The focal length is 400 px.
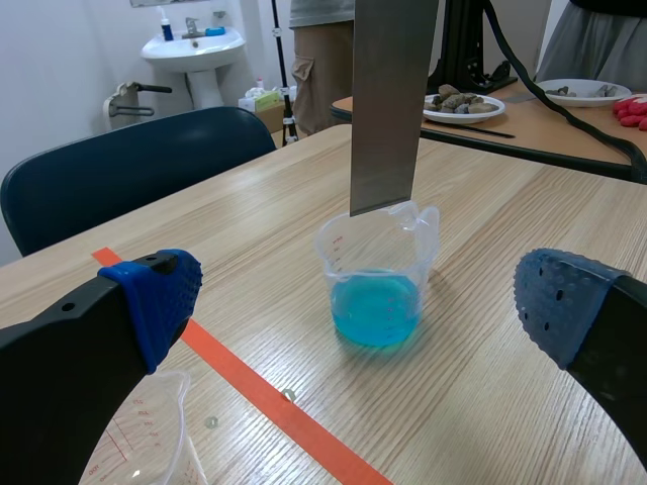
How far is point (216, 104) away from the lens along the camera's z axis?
2400 millimetres

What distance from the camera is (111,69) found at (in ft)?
6.852

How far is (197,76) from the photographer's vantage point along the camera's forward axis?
89.16 inches

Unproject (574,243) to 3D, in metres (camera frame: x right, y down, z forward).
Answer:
(0.269, -0.009, 0.427)

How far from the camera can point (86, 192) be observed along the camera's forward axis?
58.0cm

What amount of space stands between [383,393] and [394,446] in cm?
4.0

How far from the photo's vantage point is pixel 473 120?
0.732 meters

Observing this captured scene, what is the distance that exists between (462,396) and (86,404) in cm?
26.7

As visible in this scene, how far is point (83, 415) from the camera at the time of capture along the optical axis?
73 mm

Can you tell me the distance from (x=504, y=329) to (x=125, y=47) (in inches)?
97.10

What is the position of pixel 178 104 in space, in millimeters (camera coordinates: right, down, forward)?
(-911, -905, 2439)

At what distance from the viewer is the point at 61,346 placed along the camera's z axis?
0.220 ft

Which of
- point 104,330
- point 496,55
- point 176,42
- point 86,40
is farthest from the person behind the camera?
point 176,42

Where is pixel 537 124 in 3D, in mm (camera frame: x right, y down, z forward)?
(390, -233, 726)

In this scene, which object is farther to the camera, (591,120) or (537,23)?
(537,23)

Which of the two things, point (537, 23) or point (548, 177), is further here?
point (537, 23)

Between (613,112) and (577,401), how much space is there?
0.704 metres

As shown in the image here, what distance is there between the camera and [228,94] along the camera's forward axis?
8.160 feet

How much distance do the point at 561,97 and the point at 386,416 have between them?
796 millimetres

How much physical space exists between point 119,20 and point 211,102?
1.962 feet

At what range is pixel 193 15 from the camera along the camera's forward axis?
2.243 meters

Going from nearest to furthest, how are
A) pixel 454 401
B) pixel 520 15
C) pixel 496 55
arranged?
pixel 454 401, pixel 496 55, pixel 520 15
